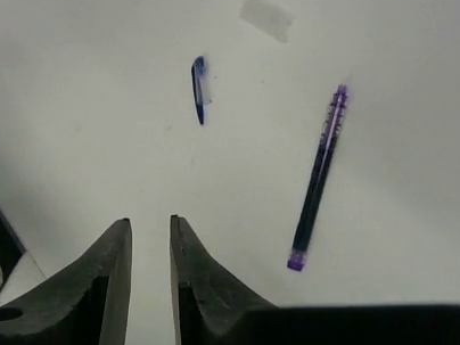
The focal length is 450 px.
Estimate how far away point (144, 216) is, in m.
0.355
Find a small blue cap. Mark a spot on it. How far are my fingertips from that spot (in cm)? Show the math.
Where the fingertips would meet: pixel (150, 226), depth ≈ 14.9 cm
Small blue cap: pixel (200, 87), depth ≈ 33.6 cm
Forward = object depth - fingertip depth = 33.6 - 14.9 = 18.7 cm
Right of the fingertips ≈ 3.1 cm
Down from the fingertips ≈ -8.0 cm
Distance = √(forward² + right² + down²) = √(18.7² + 3.1² + (-8.0)²) = 20.6 cm
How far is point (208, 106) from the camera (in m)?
0.329
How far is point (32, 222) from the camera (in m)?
0.443
